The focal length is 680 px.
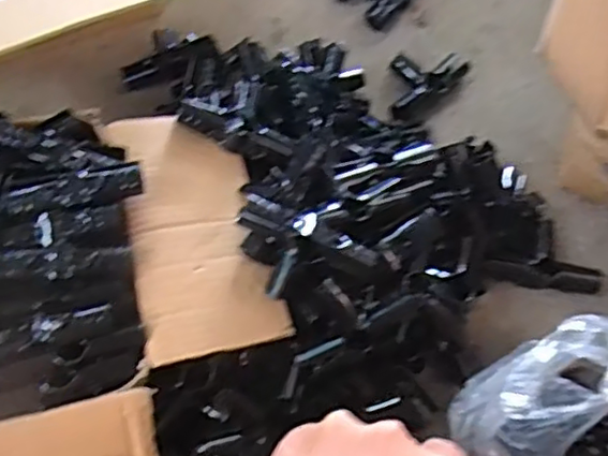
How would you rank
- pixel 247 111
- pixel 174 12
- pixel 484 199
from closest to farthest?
pixel 247 111 < pixel 484 199 < pixel 174 12

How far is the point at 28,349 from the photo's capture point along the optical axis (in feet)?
1.936

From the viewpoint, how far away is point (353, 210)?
683 millimetres

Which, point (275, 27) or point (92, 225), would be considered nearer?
point (92, 225)

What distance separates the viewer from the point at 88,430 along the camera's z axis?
23.89 inches

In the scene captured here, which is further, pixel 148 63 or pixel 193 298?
pixel 148 63

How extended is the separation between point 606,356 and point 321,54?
457 millimetres

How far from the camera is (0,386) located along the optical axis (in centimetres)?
57.9

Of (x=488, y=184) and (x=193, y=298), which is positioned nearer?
(x=193, y=298)

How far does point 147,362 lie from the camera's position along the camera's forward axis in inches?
24.28

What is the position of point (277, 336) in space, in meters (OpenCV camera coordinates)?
(-0.027, 0.100, 0.653)

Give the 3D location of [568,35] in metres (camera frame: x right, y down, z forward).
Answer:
(0.290, -0.213, 0.776)

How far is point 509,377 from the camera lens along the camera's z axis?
0.702 metres

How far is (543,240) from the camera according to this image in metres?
0.857

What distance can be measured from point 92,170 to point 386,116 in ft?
1.407

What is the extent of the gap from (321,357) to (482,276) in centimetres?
26.3

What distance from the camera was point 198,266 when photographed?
2.159 ft

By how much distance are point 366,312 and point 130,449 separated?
249 millimetres

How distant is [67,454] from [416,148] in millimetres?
484

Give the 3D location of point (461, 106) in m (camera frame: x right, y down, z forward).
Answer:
(0.217, -0.170, 0.968)

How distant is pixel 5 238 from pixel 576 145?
2.242 ft

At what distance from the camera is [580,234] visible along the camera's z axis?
91.3 cm

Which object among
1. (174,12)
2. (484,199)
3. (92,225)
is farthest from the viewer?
(174,12)
